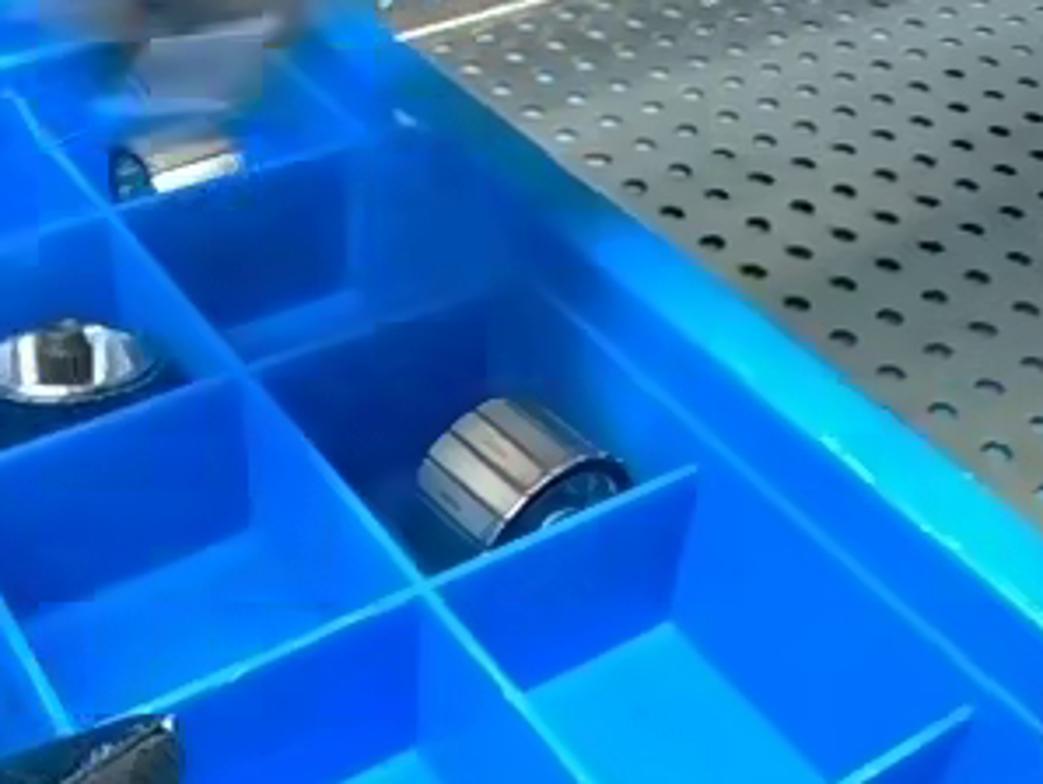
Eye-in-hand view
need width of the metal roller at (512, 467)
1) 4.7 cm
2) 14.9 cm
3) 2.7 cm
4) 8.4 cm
3)
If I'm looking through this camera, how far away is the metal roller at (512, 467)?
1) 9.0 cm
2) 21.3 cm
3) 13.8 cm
2)
